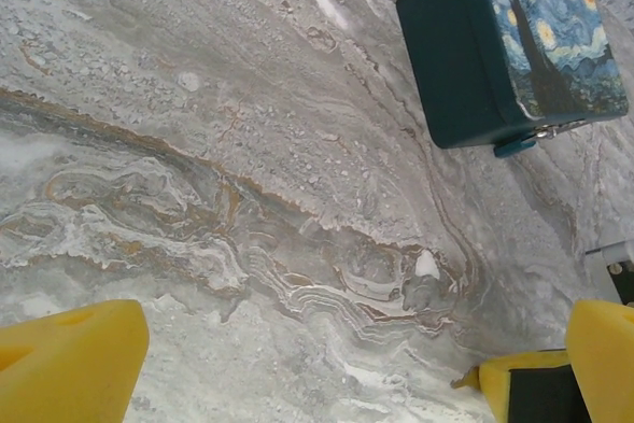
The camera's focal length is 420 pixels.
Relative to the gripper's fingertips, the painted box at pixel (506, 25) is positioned 3.7 inches to the right, 1.5 inches up and 8.1 inches forward.
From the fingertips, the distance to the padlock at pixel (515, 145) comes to 11.0 inches.
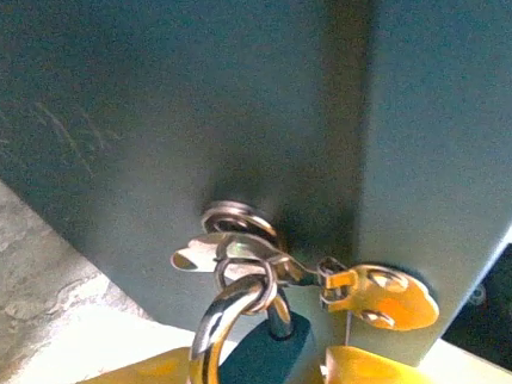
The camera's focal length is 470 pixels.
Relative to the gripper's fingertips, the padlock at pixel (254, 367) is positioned 0.1 inches to the left, 0.5 inches up and 0.4 inches back.
